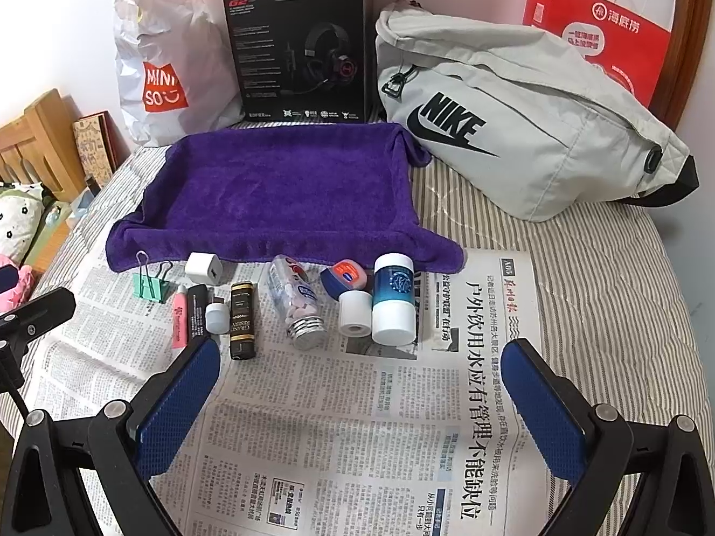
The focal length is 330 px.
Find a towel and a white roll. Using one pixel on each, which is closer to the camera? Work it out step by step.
Towel: pixel (278, 195), depth ≈ 39.6 cm
White roll: pixel (355, 313), depth ≈ 26.8 cm
Compare the depths: 26.8 < 39.6
Closer to the camera: white roll
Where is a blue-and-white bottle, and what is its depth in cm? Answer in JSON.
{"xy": [394, 298], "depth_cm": 26.6}
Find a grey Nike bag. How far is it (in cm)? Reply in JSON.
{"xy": [520, 115], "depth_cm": 30.4}
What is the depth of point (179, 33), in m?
0.346
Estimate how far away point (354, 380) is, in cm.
25.5
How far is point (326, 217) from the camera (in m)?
0.370
